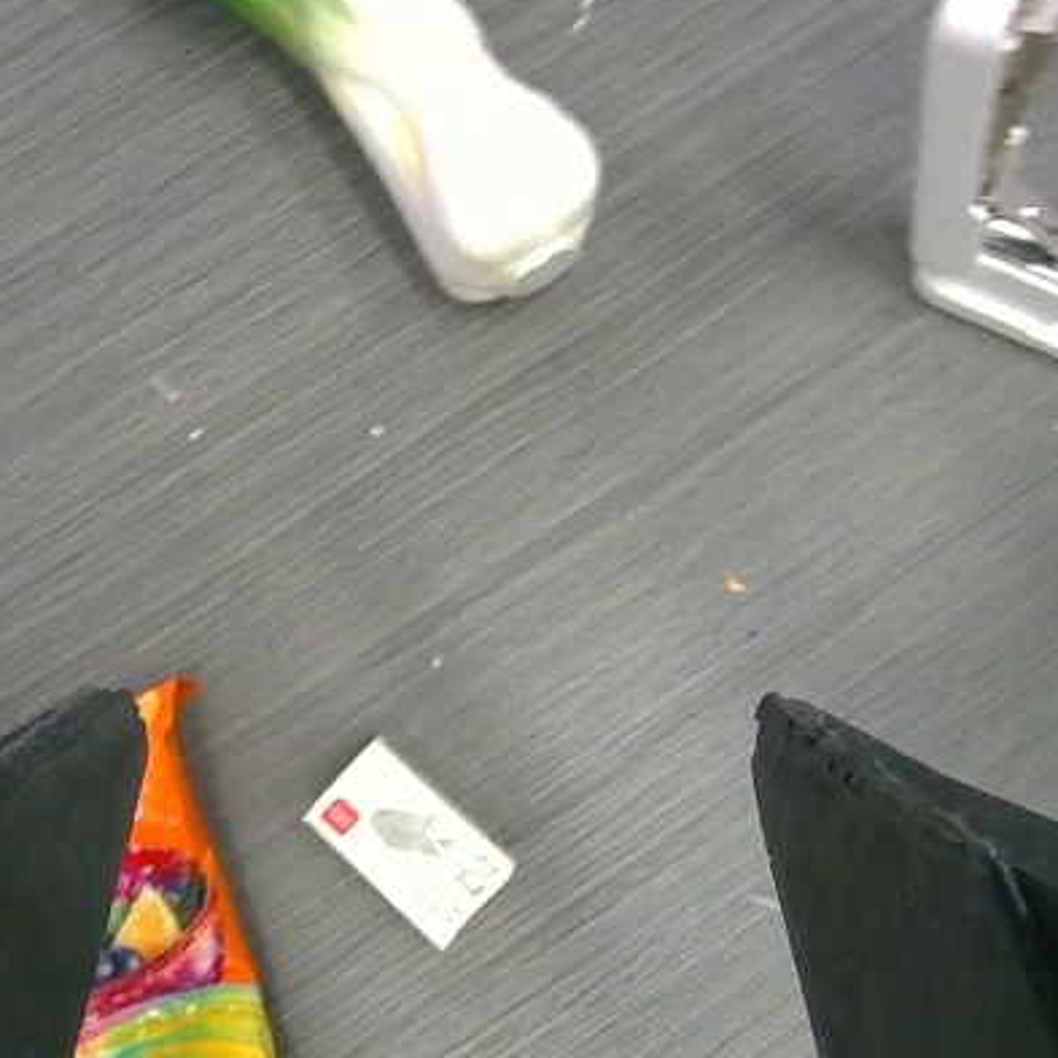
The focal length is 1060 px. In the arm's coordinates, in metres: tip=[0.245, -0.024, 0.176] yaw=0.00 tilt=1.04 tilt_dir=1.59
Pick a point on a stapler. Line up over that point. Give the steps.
Stapler: pixel (1000, 262)
Spot straight below the gripper: (470, 743)
Gap right in the image ≈ 0.152 m
Gap up in the image ≈ 0.135 m
Image right, in the arm's axes = (cos(yaw), sin(yaw)) = (cos(0.00), sin(0.00)) = (1.000, 0.000)
Image up, in the arm's axes = (-sin(yaw), cos(yaw)) = (0.000, 1.000)
Move = gap right × image right + gap up × image up = 0.152 × (1.000, 0.000) + 0.135 × (0.000, 1.000) = (0.152, 0.135) m
New position = tip + move = (0.245, -0.024) + (0.152, 0.135) = (0.397, 0.111) m
Length of the move = √(0.152² + 0.135²) = 0.203 m
Lined up before moving (within 0.02 m)? 0.203 ≥ 0.02, so no
